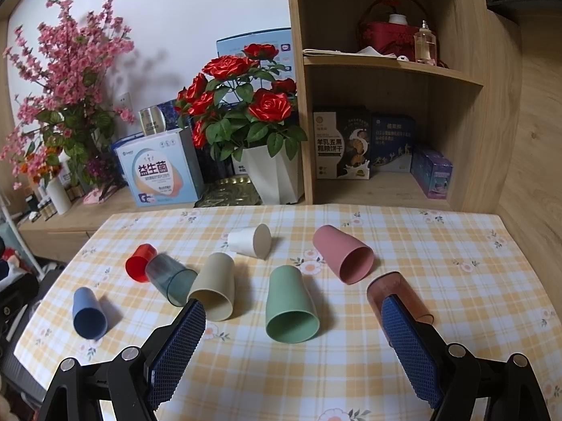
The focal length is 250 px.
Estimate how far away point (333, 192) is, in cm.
71.2
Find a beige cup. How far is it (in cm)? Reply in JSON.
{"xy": [213, 286], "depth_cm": 34.1}
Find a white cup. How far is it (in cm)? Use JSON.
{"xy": [251, 241], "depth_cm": 44.0}
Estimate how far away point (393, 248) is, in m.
0.470
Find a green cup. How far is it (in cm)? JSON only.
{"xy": [283, 325], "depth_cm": 34.9}
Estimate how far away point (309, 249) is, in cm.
49.1
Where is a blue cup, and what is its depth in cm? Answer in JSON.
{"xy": [90, 321], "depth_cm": 34.9}
